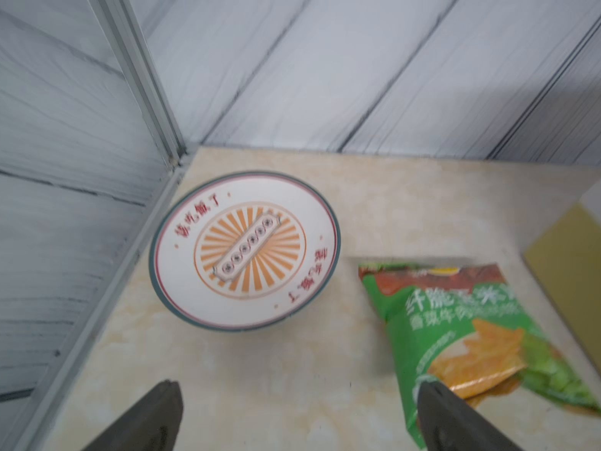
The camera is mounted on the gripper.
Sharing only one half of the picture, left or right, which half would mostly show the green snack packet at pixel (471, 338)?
Right.

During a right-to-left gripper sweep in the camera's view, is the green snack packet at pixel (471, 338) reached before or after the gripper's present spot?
Before.

